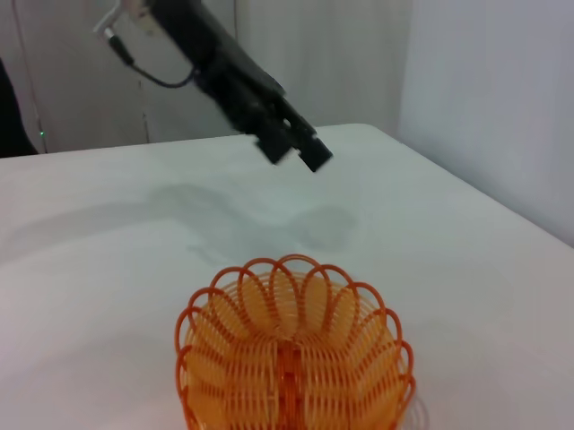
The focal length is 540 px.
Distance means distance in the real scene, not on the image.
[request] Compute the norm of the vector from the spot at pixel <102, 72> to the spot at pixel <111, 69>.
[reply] Around 3.3 cm.
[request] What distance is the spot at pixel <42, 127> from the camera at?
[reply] Around 201.8 cm.
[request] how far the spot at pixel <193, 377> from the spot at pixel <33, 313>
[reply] Around 18.1 cm.
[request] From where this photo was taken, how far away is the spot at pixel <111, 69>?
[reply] Around 199.3 cm.
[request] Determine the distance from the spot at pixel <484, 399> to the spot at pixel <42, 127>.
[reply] Around 199.9 cm.
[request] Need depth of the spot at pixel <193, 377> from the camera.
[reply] Around 34.8 cm.
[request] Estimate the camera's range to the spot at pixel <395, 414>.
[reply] Around 33.0 cm.
